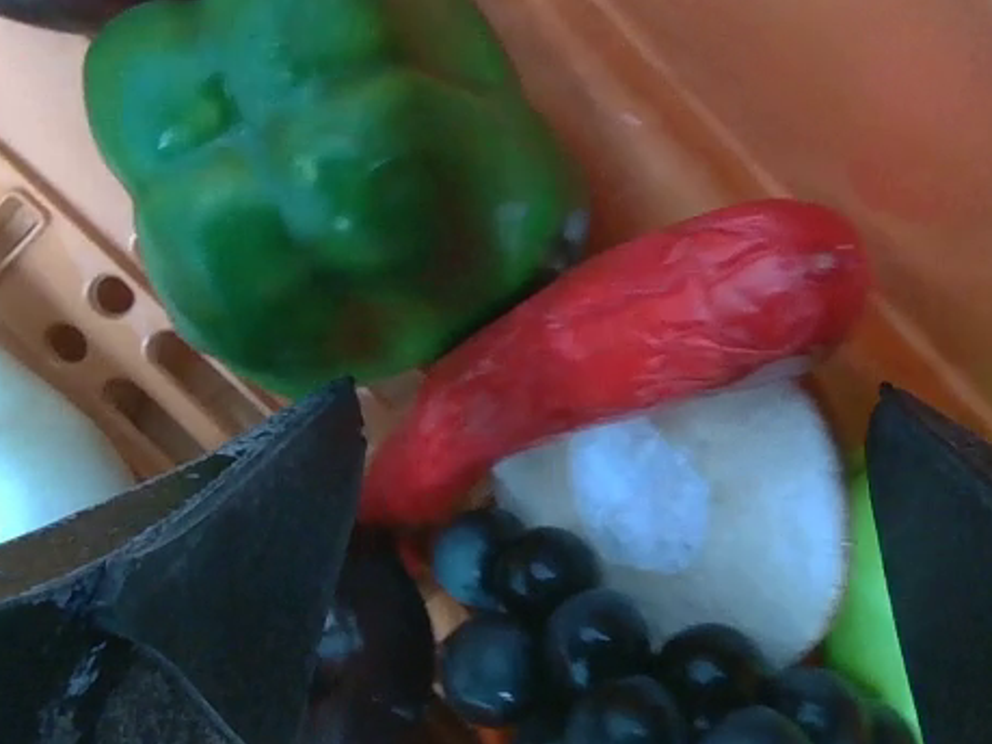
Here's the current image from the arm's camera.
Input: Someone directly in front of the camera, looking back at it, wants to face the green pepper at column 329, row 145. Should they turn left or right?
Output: right
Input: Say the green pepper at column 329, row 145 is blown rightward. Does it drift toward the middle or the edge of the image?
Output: the middle
